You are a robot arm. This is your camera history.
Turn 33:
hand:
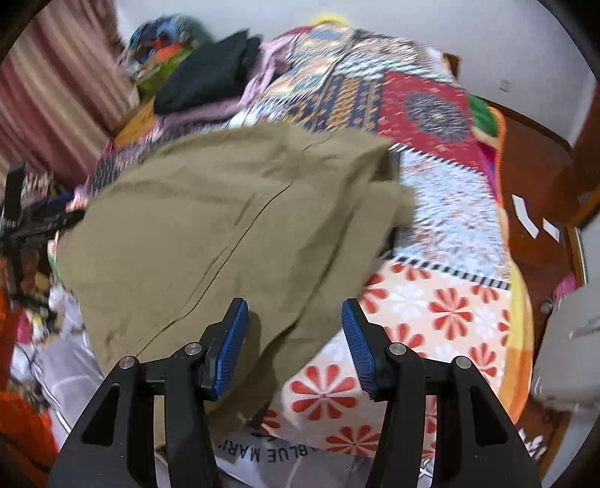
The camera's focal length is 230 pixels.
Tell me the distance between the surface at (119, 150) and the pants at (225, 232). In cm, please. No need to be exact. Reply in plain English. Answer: That's roughly 51 centimeters.
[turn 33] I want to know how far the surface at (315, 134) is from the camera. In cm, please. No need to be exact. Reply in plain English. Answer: Around 20 centimeters.
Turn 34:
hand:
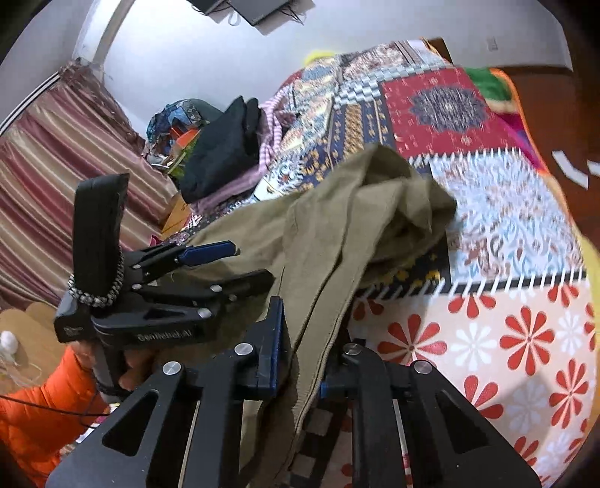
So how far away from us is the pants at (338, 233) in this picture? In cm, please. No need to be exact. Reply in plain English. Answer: Looks like 13 centimeters.
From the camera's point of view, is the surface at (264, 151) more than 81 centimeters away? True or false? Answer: false
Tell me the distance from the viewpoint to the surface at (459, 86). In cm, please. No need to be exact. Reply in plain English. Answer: Roughly 22 centimeters.
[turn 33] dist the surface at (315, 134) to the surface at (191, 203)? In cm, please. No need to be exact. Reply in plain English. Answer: ~13 centimeters
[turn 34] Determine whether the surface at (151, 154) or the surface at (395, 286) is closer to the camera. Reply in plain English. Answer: The closer one is the surface at (395, 286).
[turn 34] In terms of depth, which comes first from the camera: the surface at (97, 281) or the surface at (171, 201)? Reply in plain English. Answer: The surface at (97, 281), it seems.
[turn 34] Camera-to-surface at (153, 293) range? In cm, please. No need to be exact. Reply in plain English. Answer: It's roughly 13 centimeters from the lens.
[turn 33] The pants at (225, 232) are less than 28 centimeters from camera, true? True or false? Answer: true
